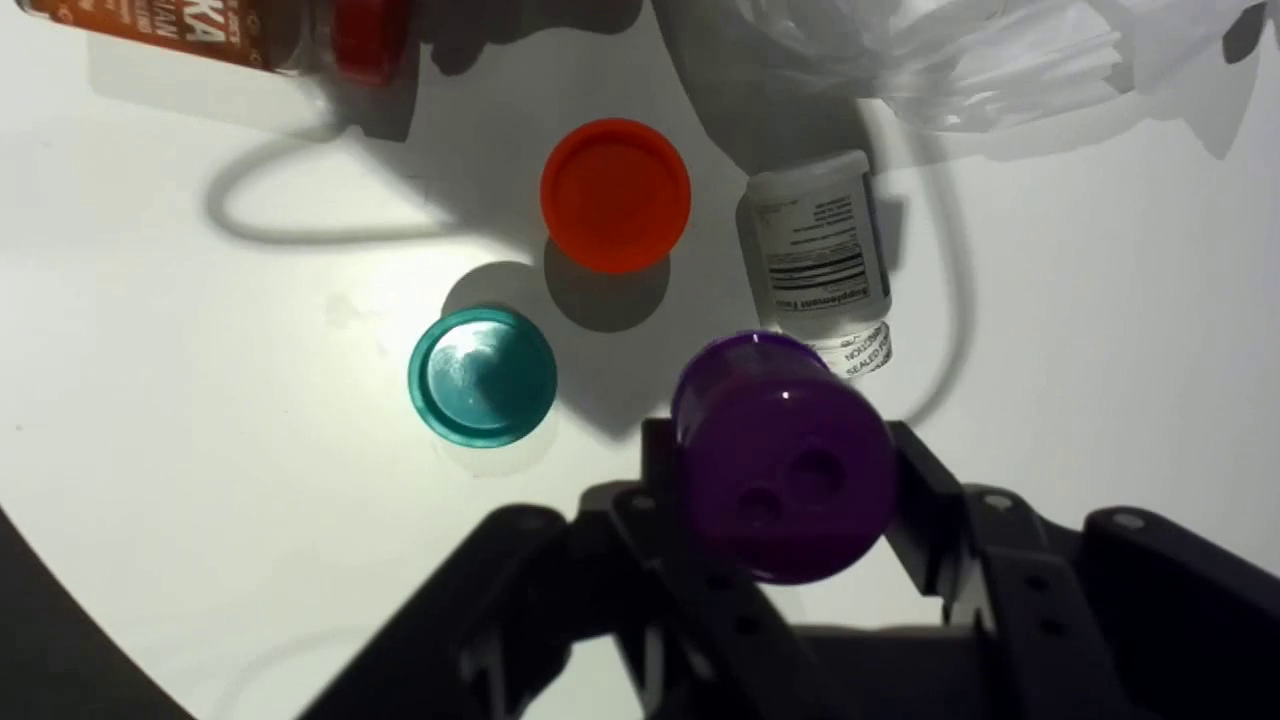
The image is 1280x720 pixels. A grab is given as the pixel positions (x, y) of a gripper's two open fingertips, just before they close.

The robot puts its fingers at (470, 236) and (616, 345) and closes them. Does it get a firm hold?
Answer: No

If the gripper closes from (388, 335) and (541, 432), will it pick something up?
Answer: Yes

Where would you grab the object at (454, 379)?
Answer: [[388, 341], [578, 376]]

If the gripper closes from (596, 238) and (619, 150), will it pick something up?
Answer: No

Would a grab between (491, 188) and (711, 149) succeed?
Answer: Yes

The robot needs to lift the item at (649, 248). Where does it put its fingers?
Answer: [[586, 289], [631, 95]]

